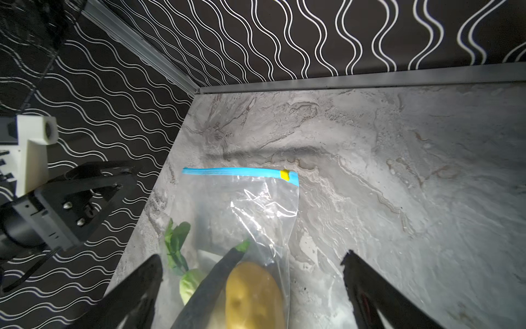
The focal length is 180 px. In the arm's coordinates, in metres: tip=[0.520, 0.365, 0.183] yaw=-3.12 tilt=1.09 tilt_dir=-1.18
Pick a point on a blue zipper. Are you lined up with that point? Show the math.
Blue zipper: at (258, 174)
Where the gripper would land if lowered vertically: (333, 265)
Gap right in the image ≈ -0.064 m
Gap up in the image ≈ 0.104 m
Image right, in the arm's axes = (cos(yaw), sin(yaw)) = (cos(-3.12), sin(-3.12)) = (-1.000, -0.022)
Image up, in the arm's axes = (-sin(yaw), cos(yaw)) = (0.022, -1.000)
Move = gap right · image right + gap up · image up = -0.064 · (-1.000, -0.022) + 0.104 · (0.022, -1.000) = (0.066, -0.103) m
Goal = tip + move = (0.520, 0.365) + (0.066, -0.103) = (0.586, 0.262) m
Distance to move = √(0.066² + (-0.103)²) = 0.122 m
Lined up (within 0.02 m)? 0.122 ≥ 0.02, so no
